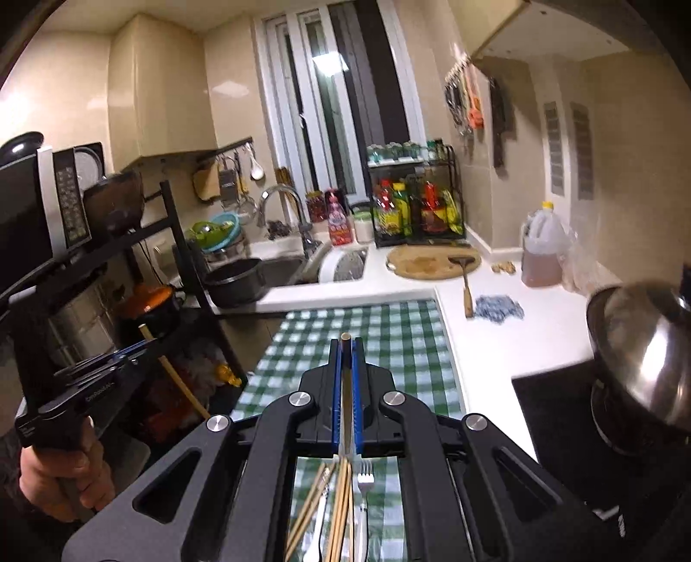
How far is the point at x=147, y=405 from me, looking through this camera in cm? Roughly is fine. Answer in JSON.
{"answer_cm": 65}
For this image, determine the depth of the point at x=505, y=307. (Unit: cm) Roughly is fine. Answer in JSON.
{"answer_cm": 57}
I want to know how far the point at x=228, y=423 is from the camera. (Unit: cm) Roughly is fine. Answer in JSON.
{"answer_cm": 7}
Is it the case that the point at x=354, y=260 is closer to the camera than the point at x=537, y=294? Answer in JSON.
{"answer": false}
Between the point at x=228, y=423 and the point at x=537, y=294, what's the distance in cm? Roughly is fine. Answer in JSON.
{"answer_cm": 81}
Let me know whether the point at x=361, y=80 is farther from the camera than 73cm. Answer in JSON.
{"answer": true}
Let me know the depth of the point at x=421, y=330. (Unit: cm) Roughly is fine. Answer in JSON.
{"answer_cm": 68}
